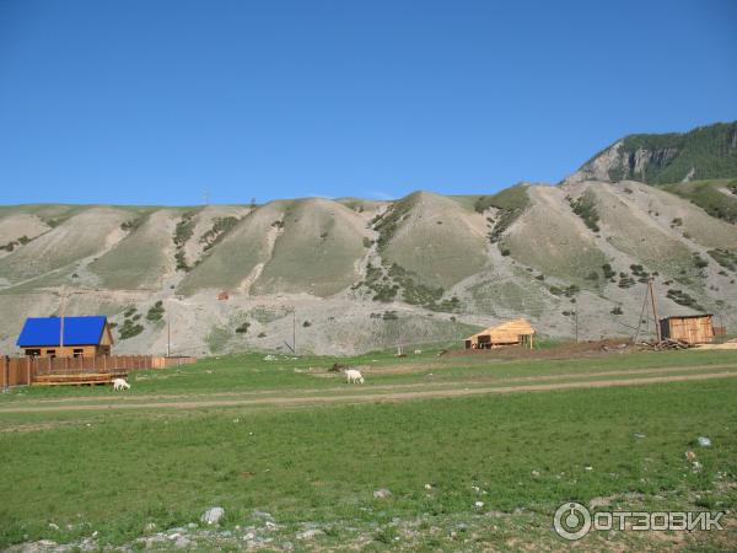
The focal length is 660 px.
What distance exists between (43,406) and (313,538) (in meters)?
29.9

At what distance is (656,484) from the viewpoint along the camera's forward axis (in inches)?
506

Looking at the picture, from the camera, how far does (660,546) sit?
9930 millimetres

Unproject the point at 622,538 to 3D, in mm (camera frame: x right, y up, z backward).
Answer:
(3955, -4089, -10305)

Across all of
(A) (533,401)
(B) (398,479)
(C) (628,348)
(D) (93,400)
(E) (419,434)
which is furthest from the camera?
(C) (628,348)

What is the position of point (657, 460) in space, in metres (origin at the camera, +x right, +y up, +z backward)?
(6.58, -4.18, -15.03)

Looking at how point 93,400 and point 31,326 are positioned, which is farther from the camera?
point 31,326

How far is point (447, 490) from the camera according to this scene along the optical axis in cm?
1327

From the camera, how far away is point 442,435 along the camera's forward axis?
19844 mm

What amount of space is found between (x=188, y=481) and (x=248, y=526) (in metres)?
4.39

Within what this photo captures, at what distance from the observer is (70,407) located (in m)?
33.9

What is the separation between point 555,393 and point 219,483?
1877cm

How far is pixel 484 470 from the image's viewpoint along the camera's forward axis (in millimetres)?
14961

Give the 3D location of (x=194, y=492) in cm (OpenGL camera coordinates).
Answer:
(-375, -465, -1425)

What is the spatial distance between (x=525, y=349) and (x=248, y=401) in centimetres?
3891

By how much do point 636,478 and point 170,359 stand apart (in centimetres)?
6552

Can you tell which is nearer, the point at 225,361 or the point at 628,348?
the point at 628,348

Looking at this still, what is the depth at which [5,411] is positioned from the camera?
108 ft

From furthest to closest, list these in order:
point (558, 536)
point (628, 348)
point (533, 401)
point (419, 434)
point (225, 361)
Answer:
point (225, 361), point (628, 348), point (533, 401), point (419, 434), point (558, 536)

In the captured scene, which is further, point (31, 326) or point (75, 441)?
point (31, 326)

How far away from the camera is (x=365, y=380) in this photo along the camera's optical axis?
4594 centimetres

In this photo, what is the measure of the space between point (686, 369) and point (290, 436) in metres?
31.0

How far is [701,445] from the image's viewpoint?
53.0 feet
